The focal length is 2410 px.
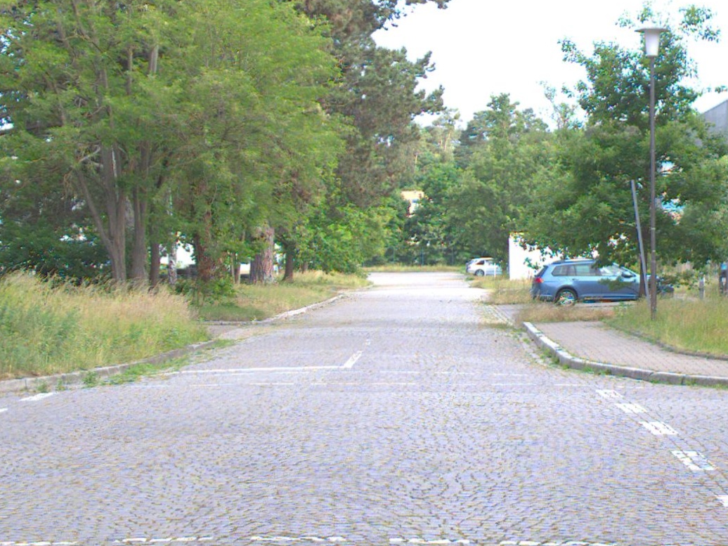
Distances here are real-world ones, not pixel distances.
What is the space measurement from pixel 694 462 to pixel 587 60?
38.9 metres

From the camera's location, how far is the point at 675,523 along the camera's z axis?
13.5 m

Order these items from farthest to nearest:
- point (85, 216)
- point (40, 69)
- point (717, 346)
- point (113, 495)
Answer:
point (85, 216) > point (40, 69) > point (717, 346) > point (113, 495)

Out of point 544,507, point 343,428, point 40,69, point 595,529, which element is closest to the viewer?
point 595,529

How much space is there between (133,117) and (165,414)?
35114 millimetres

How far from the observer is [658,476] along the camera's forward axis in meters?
16.0

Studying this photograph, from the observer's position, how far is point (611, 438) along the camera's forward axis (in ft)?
62.0

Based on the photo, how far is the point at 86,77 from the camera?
201 feet

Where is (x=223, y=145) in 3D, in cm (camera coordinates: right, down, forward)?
(-330, -296, 5666)

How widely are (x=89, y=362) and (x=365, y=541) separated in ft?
57.5

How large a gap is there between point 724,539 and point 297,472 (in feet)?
13.9

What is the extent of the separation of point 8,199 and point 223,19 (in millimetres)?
10550

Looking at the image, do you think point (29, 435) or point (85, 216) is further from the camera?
point (85, 216)

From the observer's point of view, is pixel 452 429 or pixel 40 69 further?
pixel 40 69

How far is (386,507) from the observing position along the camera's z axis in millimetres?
14052

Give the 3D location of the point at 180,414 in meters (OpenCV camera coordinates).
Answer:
(-1.72, 1.32, 22.72)

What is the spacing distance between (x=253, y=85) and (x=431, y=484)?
41.5 m

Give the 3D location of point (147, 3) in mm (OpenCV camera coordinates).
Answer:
(-5277, -6539, 59212)

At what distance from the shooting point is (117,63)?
198 ft

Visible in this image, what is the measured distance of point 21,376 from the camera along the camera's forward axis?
27.6 meters

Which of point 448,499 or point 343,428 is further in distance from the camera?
point 343,428

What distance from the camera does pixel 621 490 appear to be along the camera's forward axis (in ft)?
49.6

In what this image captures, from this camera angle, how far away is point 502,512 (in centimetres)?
1397
